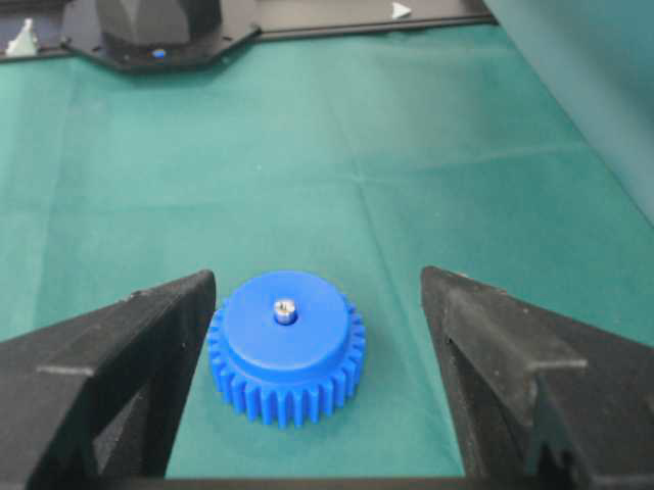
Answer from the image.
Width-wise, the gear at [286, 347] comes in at 8.8 centimetres.
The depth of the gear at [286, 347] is 36.2 centimetres.
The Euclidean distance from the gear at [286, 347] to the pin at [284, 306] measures 2.6 centimetres.
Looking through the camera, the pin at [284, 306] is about 37.6 centimetres away.
